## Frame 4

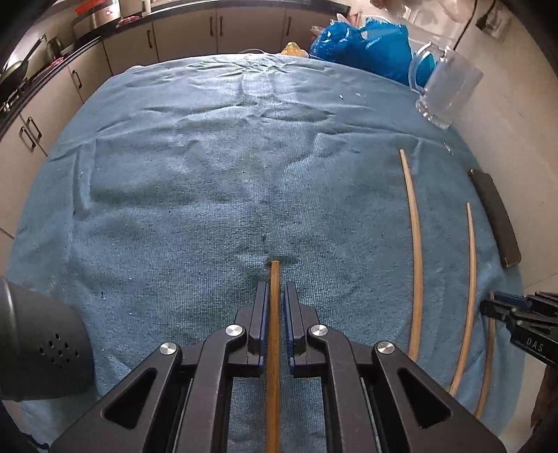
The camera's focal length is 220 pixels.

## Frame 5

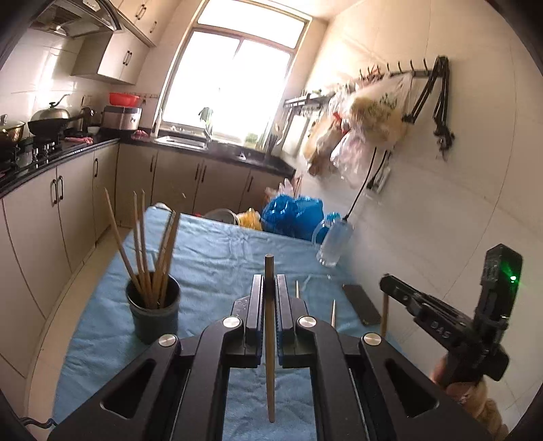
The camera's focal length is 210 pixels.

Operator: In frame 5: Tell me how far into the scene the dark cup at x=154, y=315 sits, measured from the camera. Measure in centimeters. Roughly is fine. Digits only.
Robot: 22
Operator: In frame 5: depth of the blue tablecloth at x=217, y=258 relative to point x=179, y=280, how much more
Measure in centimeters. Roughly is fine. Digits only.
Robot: 12
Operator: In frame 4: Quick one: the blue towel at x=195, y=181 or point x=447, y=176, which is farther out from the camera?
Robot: point x=447, y=176
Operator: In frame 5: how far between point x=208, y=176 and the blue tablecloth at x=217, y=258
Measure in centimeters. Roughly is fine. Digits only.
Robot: 114
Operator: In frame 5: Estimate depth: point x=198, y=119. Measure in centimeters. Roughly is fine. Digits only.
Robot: 186
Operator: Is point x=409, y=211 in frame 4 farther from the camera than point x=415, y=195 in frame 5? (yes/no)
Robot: no
